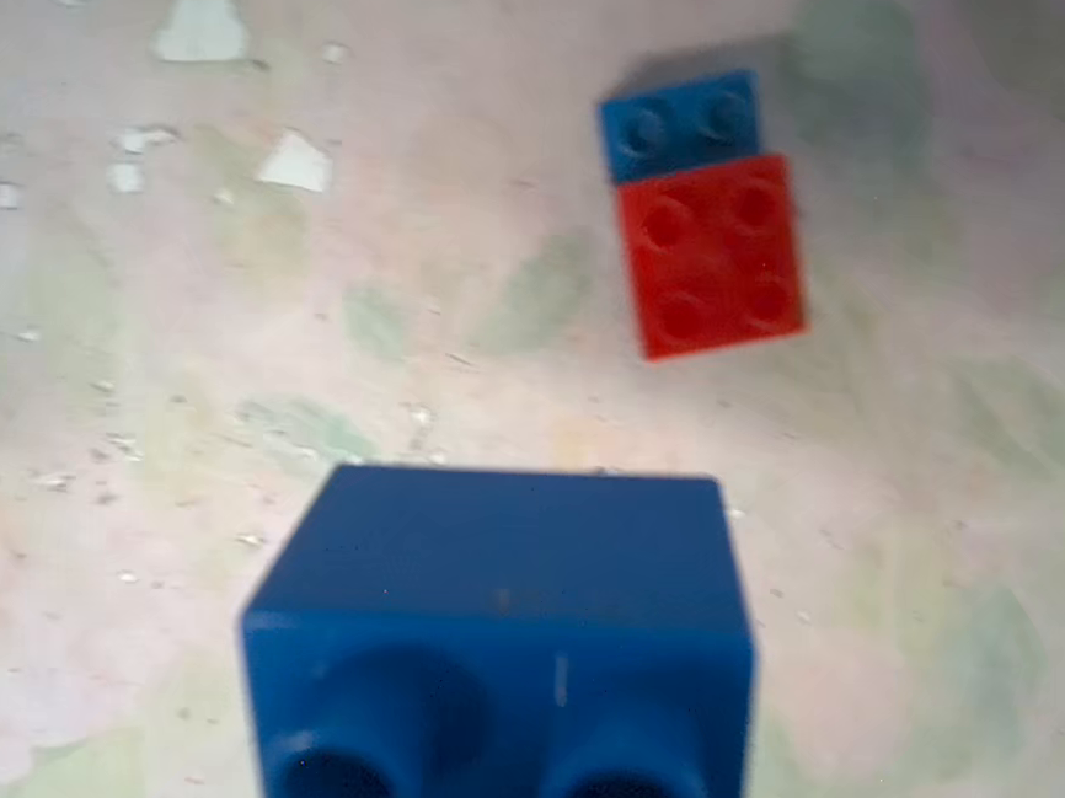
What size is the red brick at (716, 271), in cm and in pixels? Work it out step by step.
Actual size ≈ 3.1 cm
Edges: (697, 170), (730, 344)
Size in the image = sqrt((730 - 697)^2 + (344 - 170)^2) = 177 px
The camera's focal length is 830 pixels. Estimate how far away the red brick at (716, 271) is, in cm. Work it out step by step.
Depth = focal length * actual size / size in the image = 830 * 3.1 / 177 = 14.5 cm
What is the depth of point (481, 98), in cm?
19.1
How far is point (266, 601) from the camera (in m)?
0.054
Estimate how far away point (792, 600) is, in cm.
20.6
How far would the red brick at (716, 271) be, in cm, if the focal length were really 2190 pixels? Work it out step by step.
Depth = focal length * actual size / size in the image = 2190 * 3.1 / 177 = 38.4 cm
